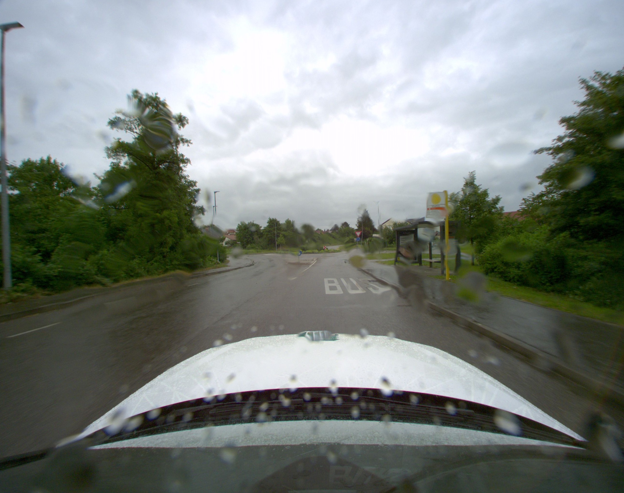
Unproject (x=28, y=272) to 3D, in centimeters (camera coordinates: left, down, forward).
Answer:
(949, 89, 770)

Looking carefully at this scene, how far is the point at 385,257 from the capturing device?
28479 millimetres

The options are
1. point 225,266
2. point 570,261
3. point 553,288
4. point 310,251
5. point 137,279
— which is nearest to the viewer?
point 570,261

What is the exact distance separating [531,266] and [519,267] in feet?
1.59

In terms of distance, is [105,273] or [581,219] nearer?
[581,219]

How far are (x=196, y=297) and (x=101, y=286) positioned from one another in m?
5.17

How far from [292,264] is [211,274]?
791 centimetres

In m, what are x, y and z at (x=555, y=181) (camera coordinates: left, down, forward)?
(-6.32, -1.65, 6.15)

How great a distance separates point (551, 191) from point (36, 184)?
705 inches

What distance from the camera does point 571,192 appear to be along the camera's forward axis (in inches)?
270

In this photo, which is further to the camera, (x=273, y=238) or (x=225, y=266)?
(x=273, y=238)

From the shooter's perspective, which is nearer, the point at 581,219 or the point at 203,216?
the point at 581,219

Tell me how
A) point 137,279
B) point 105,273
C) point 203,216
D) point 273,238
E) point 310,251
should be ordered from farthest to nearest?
point 273,238 > point 310,251 > point 203,216 > point 137,279 > point 105,273

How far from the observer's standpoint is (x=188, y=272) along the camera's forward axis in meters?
16.0

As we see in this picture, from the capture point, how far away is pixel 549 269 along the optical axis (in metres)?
8.90

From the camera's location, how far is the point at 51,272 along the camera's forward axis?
26.8 feet

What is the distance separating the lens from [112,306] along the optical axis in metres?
6.80

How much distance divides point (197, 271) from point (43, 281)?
937 centimetres

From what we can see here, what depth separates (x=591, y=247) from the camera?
21.1 feet

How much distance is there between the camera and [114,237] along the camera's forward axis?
18.2 m

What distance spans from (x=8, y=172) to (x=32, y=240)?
3.81 meters

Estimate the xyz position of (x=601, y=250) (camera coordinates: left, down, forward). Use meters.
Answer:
(-7.09, 0.13, 5.81)

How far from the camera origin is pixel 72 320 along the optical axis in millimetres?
5449
